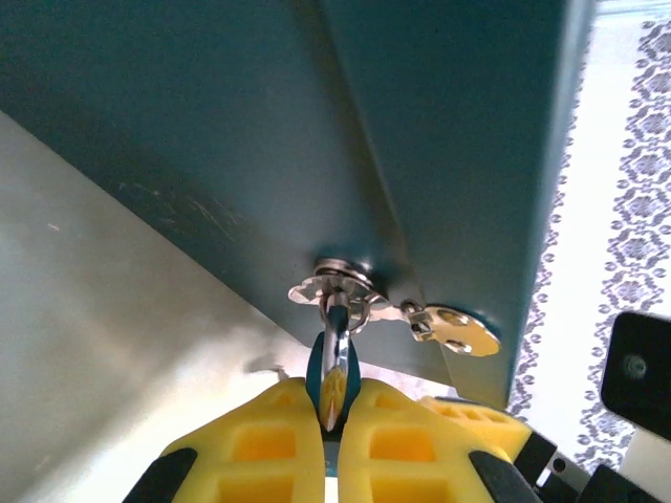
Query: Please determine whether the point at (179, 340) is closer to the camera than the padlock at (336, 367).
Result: No
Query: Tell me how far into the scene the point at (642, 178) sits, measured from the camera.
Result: ~56.9cm
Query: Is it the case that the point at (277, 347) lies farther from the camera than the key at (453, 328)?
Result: Yes
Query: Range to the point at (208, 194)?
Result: ~6.8cm
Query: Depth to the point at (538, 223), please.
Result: ~4.9cm
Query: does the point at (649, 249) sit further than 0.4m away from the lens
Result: Yes
